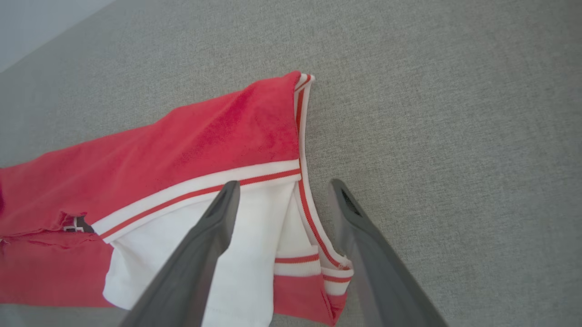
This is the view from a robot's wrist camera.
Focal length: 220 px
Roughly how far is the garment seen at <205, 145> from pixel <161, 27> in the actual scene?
It's about 18.1 cm.
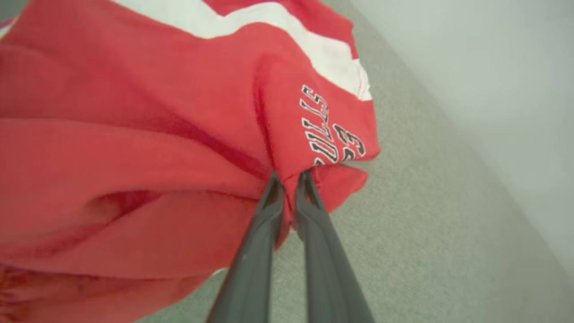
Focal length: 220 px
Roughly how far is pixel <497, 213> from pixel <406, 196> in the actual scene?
It's about 20.1 cm.
